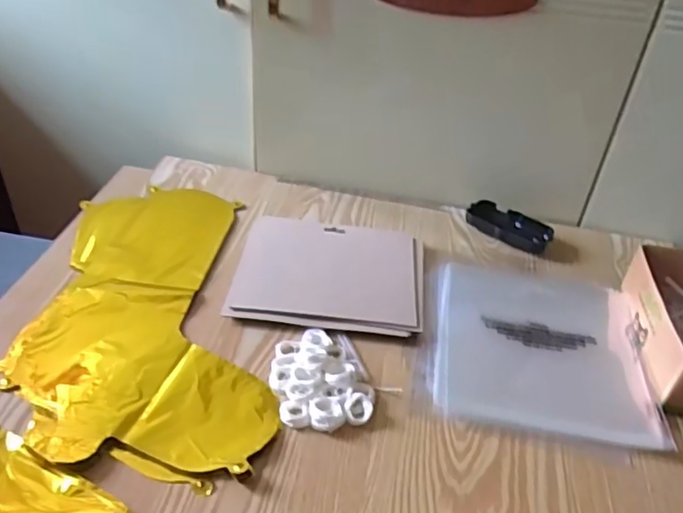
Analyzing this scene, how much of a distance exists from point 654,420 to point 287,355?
13.70 inches

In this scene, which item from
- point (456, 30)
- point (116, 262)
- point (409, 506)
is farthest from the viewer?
point (456, 30)

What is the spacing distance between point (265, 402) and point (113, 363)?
0.486ft

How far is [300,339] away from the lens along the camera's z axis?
0.598 meters

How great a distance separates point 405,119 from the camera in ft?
2.677

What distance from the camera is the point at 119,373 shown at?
21.35 inches

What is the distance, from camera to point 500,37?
74.5 centimetres

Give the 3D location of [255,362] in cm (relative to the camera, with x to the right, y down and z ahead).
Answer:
(-8.3, 10.3, 57.8)

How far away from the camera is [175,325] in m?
0.605

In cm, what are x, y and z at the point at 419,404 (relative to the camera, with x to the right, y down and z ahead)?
(7.2, 13.7, 54.9)

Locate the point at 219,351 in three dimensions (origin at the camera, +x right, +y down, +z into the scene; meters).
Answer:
(-0.122, 0.095, 0.594)

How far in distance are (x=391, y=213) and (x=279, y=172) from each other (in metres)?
0.175

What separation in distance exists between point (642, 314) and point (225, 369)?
17.17 inches

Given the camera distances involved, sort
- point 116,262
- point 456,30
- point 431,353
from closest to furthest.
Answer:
point 431,353, point 116,262, point 456,30

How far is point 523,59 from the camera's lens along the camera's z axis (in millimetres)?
750

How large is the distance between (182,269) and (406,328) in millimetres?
264

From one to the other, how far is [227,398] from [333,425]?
0.100m

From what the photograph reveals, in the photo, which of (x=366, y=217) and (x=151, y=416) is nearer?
(x=151, y=416)

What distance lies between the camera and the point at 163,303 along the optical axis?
628 millimetres

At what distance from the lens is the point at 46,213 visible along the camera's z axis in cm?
112.0

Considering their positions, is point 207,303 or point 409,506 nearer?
point 409,506

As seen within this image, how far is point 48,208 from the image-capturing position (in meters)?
1.122

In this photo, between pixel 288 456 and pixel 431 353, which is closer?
pixel 288 456
